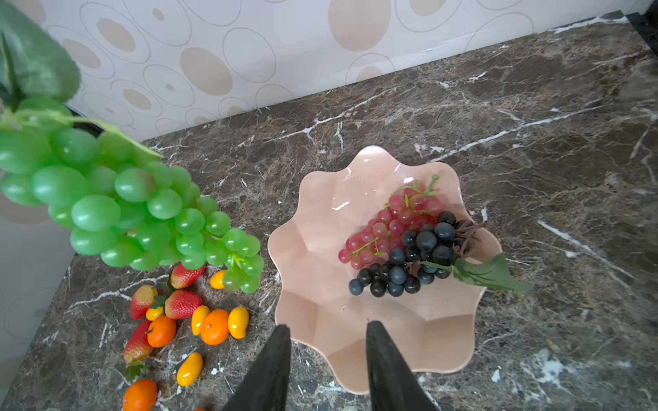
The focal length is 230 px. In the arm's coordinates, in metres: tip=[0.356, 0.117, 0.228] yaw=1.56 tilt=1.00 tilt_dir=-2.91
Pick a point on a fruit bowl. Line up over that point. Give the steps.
Fruit bowl: pixel (428, 320)
Where the gripper would land: (390, 334)
Gap right in the picture ≈ 0.045 m
Gap up in the picture ≈ 0.012 m
Picture right, in the arm's axes = (cos(yaw), sin(yaw)) = (cos(1.56), sin(1.56)) = (0.011, 1.000)
Picture up, in the arm's axes = (-sin(yaw), cos(yaw)) = (-1.000, 0.011)
Move = gap right × picture right + gap up × picture up = 0.045 × (0.011, 1.000) + 0.012 × (-1.000, 0.011) = (-0.012, 0.045) m
New position = tip + move = (0.356, 0.117) + (-0.012, 0.045) = (0.344, 0.162) m
Distance to move = √((-0.012)² + 0.045²) = 0.047 m
Lined up before the move (within 0.02 m)? 0.047 ≥ 0.02, so no
